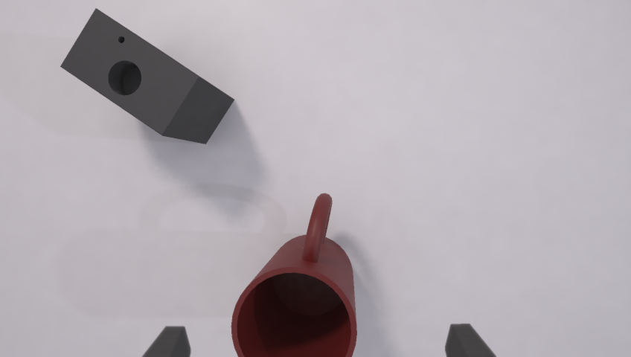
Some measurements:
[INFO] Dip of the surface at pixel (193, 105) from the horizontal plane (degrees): 90
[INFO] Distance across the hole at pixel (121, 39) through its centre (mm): 4
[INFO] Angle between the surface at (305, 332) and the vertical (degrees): 0
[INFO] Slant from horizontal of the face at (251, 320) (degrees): 90
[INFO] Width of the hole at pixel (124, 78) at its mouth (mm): 21
